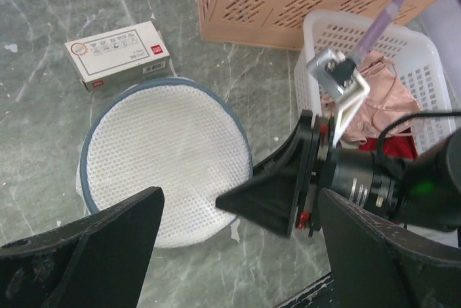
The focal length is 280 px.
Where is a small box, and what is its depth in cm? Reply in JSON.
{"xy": [120, 54], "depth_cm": 35.3}
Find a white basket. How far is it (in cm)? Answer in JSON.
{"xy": [334, 29], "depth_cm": 42.2}
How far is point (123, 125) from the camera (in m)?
0.252
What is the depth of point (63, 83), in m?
0.355
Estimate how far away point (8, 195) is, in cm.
31.1
